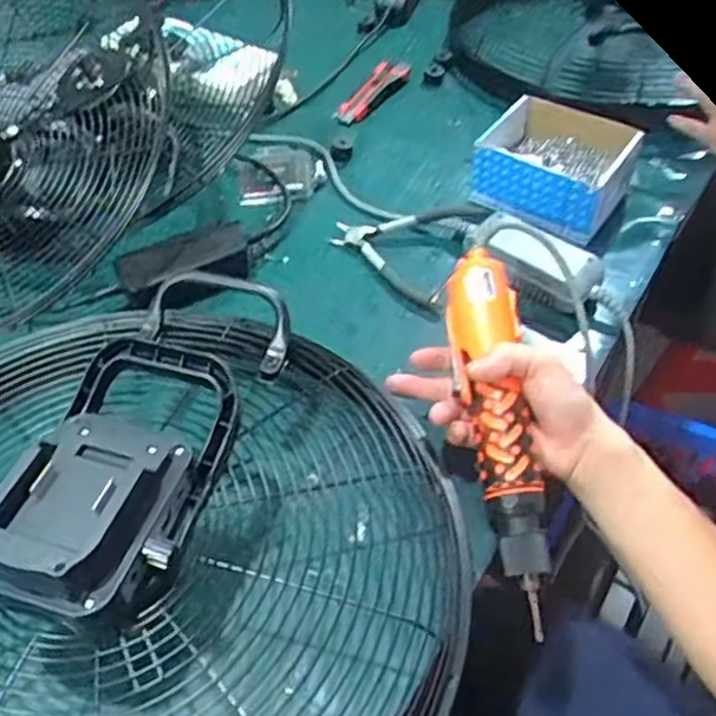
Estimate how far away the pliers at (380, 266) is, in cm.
67.6
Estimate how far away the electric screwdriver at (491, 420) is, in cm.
51.3
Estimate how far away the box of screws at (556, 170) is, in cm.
71.3
